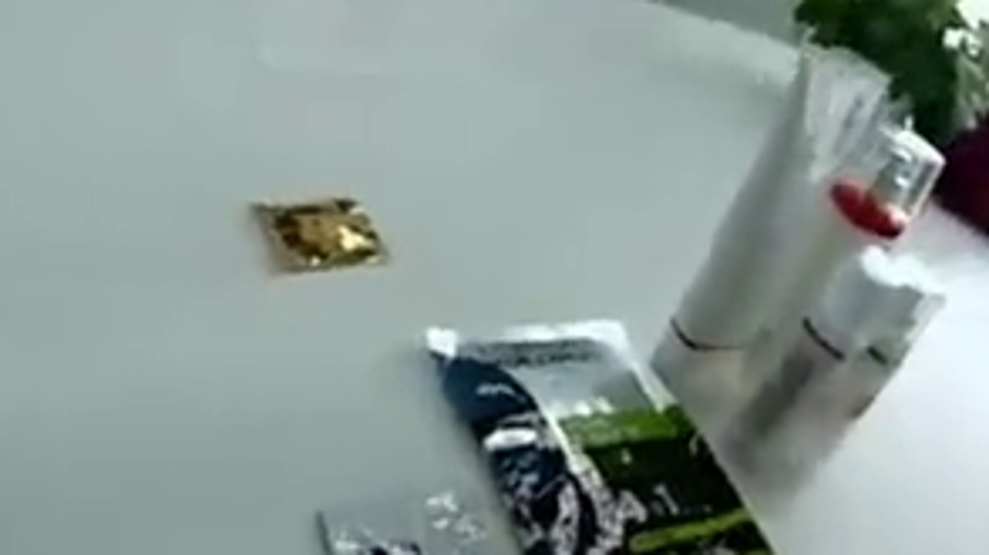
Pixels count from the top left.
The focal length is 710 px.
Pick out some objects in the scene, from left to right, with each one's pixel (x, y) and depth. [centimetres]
- gold foil packet: [311, 233]; 37.9 cm
- white bottle: [792, 415]; 30.0 cm

